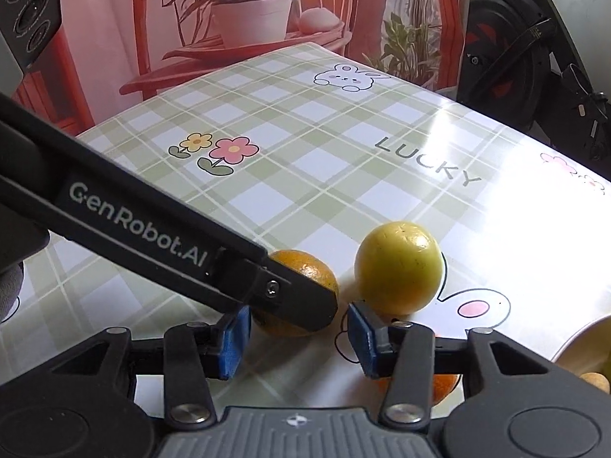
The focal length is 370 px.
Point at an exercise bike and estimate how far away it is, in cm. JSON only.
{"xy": [510, 82], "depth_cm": 89.9}
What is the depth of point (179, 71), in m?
0.564
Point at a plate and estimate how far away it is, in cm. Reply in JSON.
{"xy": [583, 358], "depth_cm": 13.2}
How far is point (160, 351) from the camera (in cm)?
8.4
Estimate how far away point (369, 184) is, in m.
0.259
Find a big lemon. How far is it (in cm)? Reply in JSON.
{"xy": [398, 267], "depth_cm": 16.0}
